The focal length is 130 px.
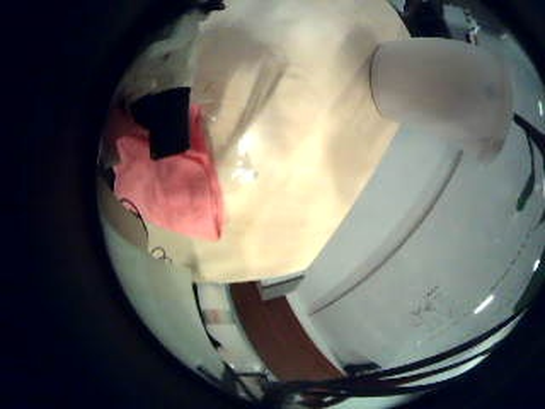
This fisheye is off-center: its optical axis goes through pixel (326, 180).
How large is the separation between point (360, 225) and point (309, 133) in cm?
76.5

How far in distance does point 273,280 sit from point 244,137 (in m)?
1.192

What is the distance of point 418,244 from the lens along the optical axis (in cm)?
53.5

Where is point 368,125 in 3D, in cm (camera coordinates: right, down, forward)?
(7.9, -10.4, 22.4)

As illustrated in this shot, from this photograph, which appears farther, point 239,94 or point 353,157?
point 353,157

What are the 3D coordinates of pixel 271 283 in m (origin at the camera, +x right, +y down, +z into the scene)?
(-0.454, 0.852, 0.812)

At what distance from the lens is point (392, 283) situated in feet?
1.883

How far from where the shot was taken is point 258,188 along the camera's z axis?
0.170 m

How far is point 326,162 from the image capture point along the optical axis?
0.215 m

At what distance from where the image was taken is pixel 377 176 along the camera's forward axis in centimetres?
75.7

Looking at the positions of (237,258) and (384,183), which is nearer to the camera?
(237,258)

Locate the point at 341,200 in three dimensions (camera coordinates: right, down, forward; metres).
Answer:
(0.035, 0.048, 0.301)

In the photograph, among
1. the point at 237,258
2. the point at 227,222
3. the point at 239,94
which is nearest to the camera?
the point at 239,94

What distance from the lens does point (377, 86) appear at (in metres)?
0.164

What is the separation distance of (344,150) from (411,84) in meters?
0.148

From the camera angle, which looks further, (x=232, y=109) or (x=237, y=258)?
(x=237, y=258)

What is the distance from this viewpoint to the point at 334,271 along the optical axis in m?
0.883

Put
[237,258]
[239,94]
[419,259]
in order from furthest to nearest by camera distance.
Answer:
[419,259]
[237,258]
[239,94]

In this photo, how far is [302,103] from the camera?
0.143m

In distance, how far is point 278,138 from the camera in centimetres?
15.1

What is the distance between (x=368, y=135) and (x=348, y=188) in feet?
0.407

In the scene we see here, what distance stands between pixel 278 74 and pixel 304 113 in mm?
58

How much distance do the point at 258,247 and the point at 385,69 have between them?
0.394 m
